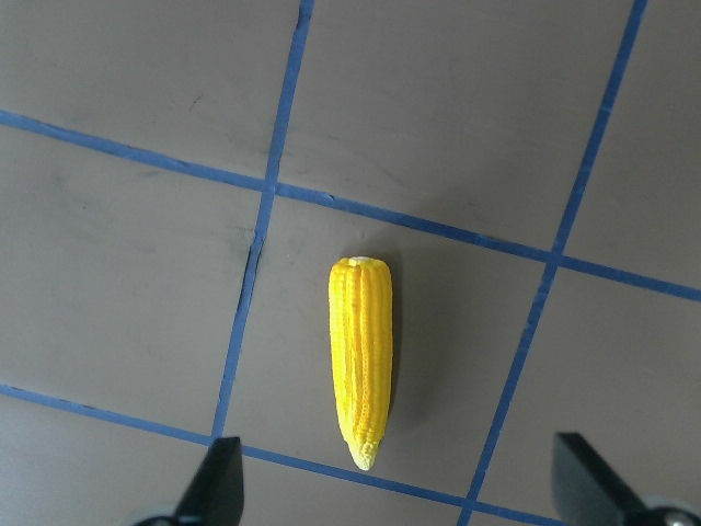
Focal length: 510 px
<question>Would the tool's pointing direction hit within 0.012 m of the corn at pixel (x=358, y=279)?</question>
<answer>no</answer>
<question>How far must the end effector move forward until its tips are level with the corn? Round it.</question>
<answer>0.22 m</answer>
